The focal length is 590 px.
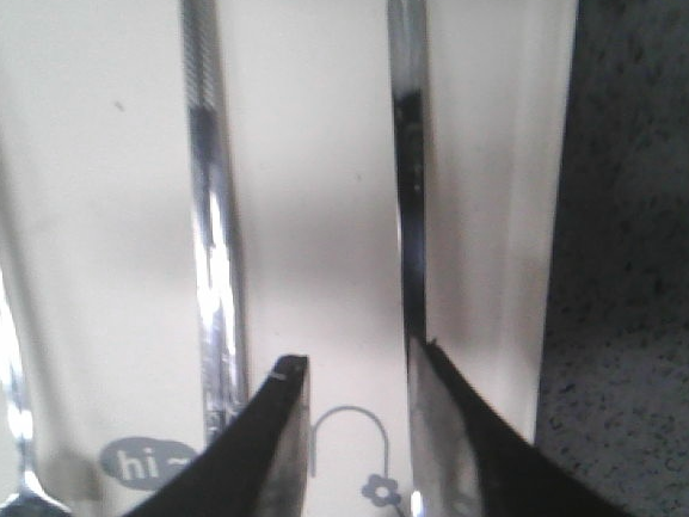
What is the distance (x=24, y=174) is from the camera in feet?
0.53

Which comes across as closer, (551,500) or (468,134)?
(551,500)

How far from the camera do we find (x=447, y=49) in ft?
0.49

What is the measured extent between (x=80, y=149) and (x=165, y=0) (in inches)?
1.81

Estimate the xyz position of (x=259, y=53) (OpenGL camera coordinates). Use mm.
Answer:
(-22, 53, -151)

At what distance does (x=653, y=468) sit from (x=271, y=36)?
165 mm

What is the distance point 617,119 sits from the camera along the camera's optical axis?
0.15 meters

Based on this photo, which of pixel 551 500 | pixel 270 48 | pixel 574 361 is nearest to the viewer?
pixel 551 500

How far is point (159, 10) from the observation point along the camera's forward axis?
0.488 feet

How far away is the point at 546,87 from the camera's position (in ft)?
0.48

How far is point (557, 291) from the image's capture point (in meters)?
0.17

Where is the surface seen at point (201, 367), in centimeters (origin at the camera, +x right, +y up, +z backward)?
(-4.2, -3.2, -17.5)

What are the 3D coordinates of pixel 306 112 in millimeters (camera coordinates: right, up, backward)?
(-10, 39, -155)

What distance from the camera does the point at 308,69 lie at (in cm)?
15.1

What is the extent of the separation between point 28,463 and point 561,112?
182mm

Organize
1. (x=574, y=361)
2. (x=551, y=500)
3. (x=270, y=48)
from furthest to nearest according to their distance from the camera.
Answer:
(x=574, y=361) → (x=270, y=48) → (x=551, y=500)

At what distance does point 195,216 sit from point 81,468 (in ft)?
0.29

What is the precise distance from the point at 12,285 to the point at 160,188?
2.08 inches

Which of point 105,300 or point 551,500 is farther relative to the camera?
point 105,300

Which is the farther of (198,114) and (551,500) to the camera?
(198,114)

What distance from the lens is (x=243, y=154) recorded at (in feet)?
0.52

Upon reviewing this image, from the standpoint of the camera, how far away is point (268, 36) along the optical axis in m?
0.15

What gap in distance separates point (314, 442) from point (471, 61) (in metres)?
0.12
